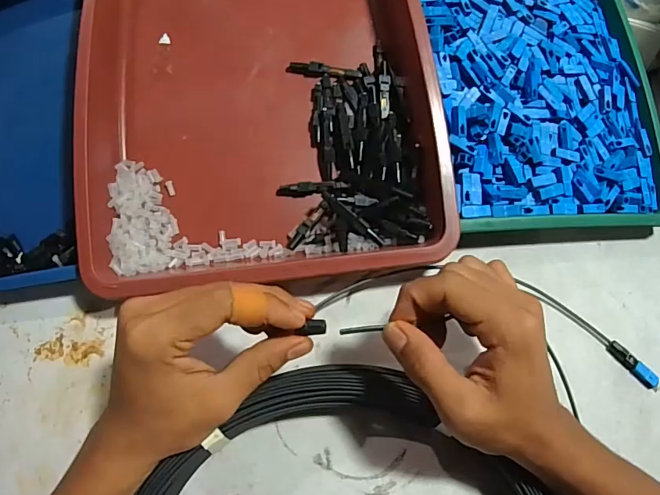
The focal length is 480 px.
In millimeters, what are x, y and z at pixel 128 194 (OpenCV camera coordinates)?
(-154, -45, 348)

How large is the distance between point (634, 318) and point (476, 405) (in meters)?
0.220

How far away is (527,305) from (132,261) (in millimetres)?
267

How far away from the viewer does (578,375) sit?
12.58 inches

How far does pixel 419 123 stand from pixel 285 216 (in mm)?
124

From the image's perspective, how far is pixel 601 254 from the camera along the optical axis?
14.54 inches

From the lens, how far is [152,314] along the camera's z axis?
8.56 inches

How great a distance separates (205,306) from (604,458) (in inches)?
9.72

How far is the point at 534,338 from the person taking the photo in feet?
0.727

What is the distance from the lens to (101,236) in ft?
1.055

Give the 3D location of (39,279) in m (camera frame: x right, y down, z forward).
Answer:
(-0.221, 0.017, 0.319)

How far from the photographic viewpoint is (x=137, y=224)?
13.62 inches

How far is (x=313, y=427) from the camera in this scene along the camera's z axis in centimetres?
30.1

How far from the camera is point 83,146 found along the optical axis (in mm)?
313

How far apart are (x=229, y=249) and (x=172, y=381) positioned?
15.1cm

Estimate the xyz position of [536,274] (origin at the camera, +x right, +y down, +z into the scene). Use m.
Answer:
(0.163, 0.017, 0.356)

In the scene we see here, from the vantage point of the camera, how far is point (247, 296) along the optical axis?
22.4cm
